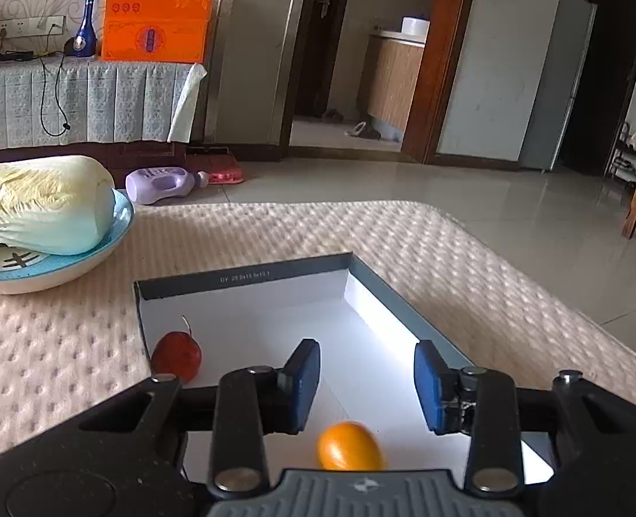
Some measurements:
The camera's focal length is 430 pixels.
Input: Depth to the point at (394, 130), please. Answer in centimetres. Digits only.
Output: 311.9
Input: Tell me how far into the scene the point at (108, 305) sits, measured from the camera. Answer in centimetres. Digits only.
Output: 31.1
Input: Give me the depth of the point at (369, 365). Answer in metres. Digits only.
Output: 0.296
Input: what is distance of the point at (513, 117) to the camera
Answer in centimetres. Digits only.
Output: 276.9
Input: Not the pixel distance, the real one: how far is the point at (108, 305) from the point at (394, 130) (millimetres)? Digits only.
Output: 3066
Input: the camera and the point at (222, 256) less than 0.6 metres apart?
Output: Yes
